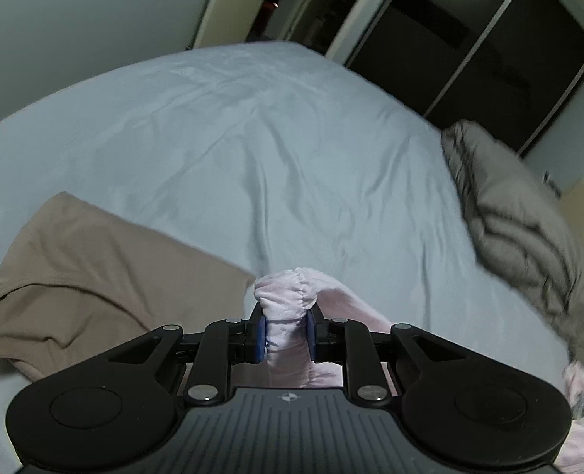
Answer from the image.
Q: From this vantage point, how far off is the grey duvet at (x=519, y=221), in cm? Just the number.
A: 57.7
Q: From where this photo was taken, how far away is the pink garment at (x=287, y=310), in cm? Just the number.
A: 13.4
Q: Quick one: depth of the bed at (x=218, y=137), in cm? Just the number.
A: 40.3
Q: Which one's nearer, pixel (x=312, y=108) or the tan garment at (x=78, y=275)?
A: tan garment at (x=78, y=275)
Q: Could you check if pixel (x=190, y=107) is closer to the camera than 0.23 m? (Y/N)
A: N
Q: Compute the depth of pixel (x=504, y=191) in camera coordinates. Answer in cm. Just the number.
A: 61.2
